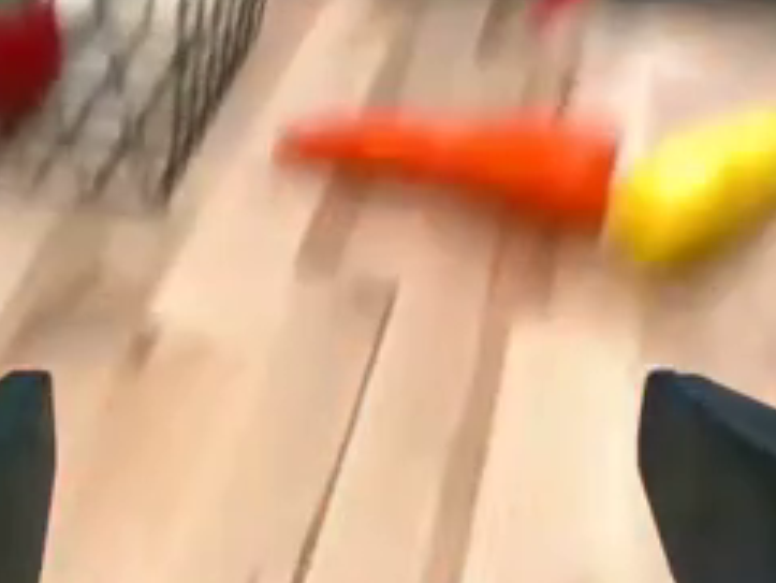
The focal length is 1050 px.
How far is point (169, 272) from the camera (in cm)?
41.1
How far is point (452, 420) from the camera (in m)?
0.349
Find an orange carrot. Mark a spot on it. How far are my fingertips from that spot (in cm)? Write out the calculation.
Where the fingertips would meet: at (354, 414), depth: about 11.0 cm
Orange carrot: at (523, 159), depth: about 41.7 cm
Forward = object depth - fingertip depth = 41.7 - 11.0 = 30.7 cm
Right of the fingertips: about 9.6 cm
Down from the fingertips: about -4.8 cm
Total distance = sqrt(forward^2 + right^2 + down^2) = sqrt(30.7^2 + 9.6^2 + (-4.8)^2) = 32.5 cm
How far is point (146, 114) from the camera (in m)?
0.497
